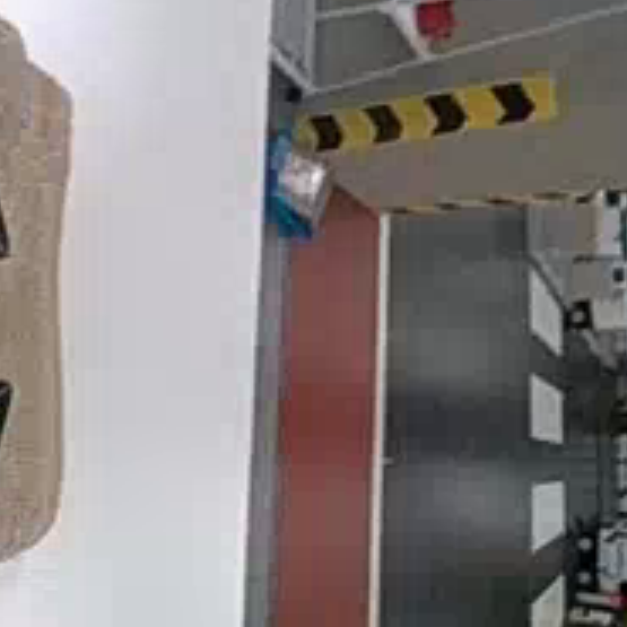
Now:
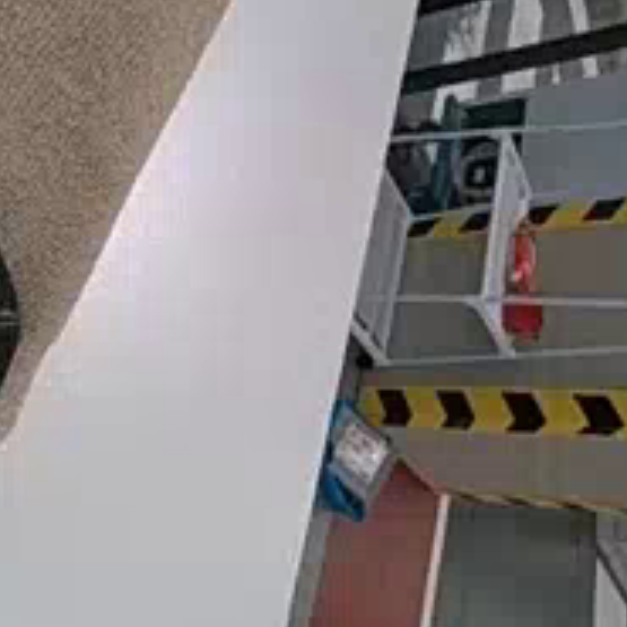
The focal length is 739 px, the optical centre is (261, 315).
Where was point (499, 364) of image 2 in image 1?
[418, 70]
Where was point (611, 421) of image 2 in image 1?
[524, 106]
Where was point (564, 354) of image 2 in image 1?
[476, 48]
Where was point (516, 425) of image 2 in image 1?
[440, 127]
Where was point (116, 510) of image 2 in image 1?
[136, 31]
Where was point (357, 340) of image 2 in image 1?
[283, 73]
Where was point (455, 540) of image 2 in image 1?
[398, 257]
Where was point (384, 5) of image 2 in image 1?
out of view
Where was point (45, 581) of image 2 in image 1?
[103, 67]
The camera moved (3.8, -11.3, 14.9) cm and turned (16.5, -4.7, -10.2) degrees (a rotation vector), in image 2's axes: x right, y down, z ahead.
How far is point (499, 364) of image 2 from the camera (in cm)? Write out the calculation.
Same point in image 1: (418, 70)
Lens distortion: small
Corrected for the turn = (418, 70) rotated by (-16.5, 4.7, 10.2) degrees = (496, 323)
Parallax in y = 323 - 364 = -41 px
Pixels from centre = 323 - 315 = 8 px
Depth = (focal length * move down - pixels from centre * move ahead) / parallax = (739 * (-11.3) - 8 * 14.9) / (-41) = (-8350.7 - 119.2) / (-41) = -8469.9 / (-41) = 206.6 cm
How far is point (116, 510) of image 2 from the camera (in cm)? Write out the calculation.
Same point in image 1: (136, 31)
Lens distortion: small
Corrected for the turn = (136, 31) rotated by (-16.5, 4.7, 10.2) degrees = (234, 246)
Parallax in y = 246 - 510 = -264 px
Pixels from centre = 246 - 315 = -69 px
Depth = (focal length * move down - pixels from centre * move ahead) / parallax = (739 * (-11.3) - (-69) * 14.9) / (-264) = (-8350.7 - (-1028.1)) / (-264) = -7322.6 / (-264) = 27.7 cm
